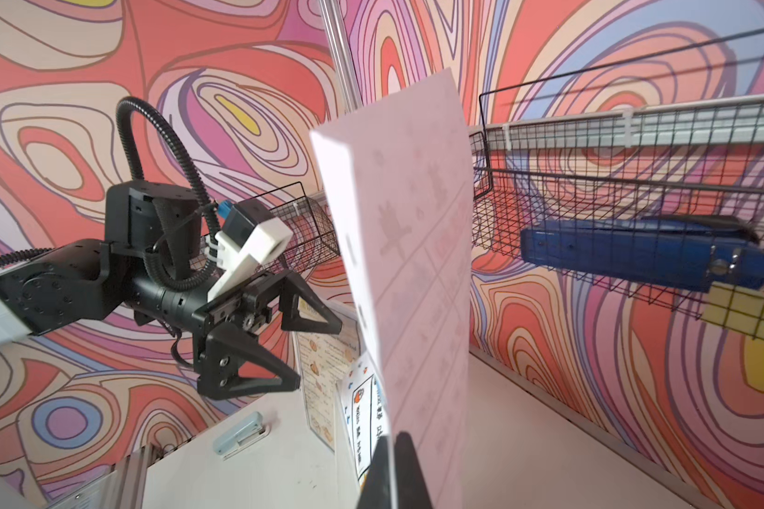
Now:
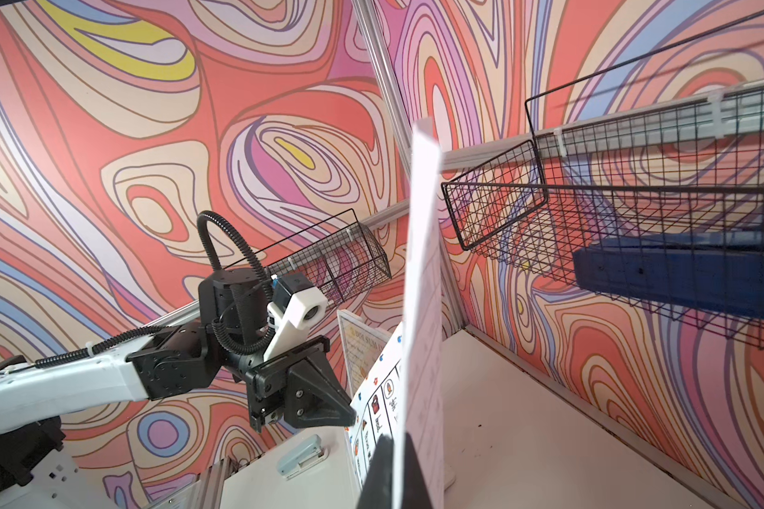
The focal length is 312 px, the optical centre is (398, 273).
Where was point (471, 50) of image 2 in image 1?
[430, 38]
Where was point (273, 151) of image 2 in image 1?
[213, 110]
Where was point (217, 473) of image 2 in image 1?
[138, 460]
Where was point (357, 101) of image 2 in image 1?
[308, 69]
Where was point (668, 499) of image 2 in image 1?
[570, 439]
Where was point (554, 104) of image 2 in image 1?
[502, 102]
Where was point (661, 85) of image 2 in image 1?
[588, 99]
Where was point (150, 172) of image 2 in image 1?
[53, 113]
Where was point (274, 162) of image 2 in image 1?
[213, 122]
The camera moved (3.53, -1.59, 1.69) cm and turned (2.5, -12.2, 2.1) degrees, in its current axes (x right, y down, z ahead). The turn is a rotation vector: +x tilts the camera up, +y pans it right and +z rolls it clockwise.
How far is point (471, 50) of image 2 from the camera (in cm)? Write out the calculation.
In image 1: (430, 38)
Lens distortion: small, but non-square pixels can throw off triangulation
Depth by eye ≈ 52.0 cm
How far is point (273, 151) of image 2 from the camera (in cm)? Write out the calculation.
In image 1: (213, 110)
Lens distortion: small, but non-square pixels can throw off triangulation
Depth by eye ≈ 71.3 cm
